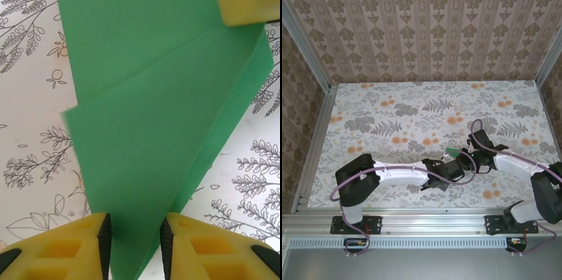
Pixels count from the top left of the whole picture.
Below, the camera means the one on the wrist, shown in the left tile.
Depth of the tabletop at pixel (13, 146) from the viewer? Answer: The camera is 12.5 cm from the tabletop at pixel (13, 146).
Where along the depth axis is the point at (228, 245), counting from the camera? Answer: Estimated at 6.8 cm.
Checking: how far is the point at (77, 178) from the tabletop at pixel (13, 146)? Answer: Somewhere around 4.2 cm.
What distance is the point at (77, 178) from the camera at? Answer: Looks like 12.1 cm.
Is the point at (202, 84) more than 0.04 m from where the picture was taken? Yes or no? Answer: yes
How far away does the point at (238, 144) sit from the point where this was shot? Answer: The point at (238, 144) sits about 11.1 cm away.
